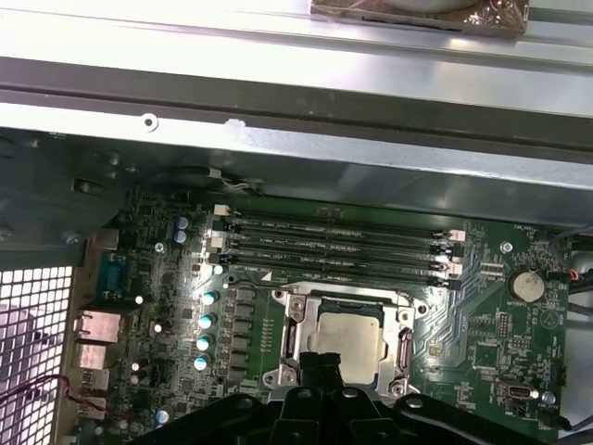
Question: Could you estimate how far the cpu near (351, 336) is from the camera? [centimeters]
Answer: Looks like 23.2 cm.

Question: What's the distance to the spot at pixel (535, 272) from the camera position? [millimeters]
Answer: About 234 mm from the camera.

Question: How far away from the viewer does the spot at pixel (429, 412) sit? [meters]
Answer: Around 0.102 m.

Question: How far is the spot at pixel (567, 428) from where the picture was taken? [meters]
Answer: About 0.220 m from the camera.

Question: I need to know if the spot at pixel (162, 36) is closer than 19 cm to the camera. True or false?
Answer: False.

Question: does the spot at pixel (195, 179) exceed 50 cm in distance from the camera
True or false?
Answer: False.

